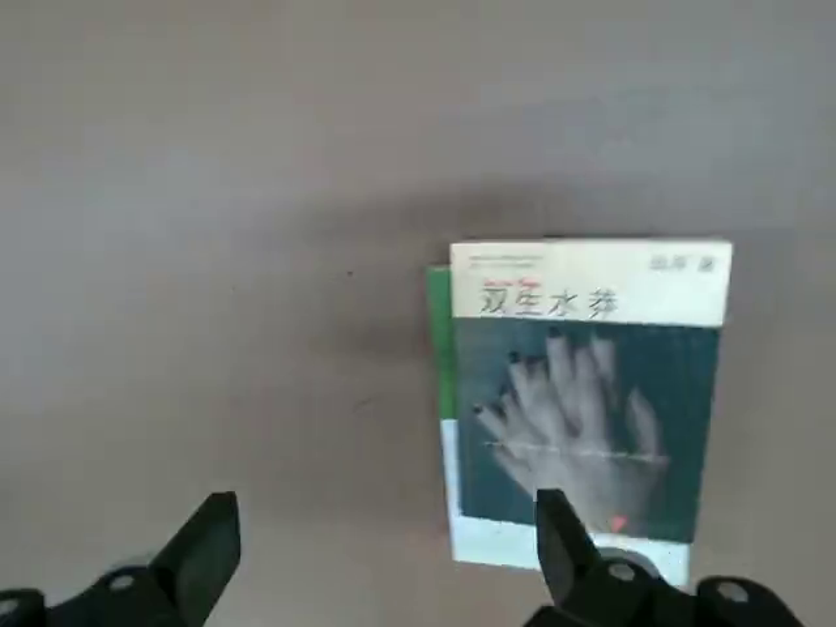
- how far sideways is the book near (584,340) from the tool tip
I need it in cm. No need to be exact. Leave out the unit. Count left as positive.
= -12
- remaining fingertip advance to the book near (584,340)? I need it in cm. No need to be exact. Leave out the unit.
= 18
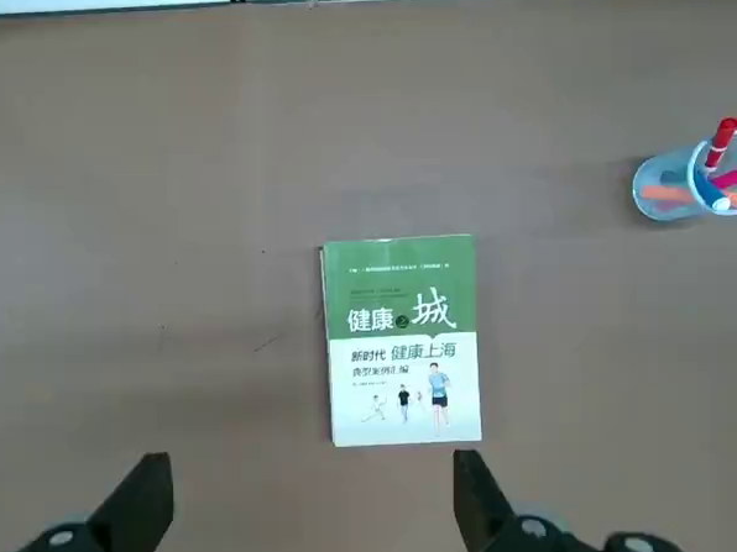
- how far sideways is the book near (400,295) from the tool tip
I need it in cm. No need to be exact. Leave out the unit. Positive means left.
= -7
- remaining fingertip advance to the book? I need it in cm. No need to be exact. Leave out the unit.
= 40
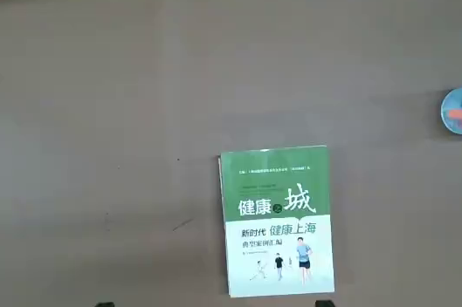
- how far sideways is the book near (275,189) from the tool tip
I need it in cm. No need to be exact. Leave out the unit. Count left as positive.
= -7
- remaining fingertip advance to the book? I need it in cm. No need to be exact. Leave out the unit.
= 40
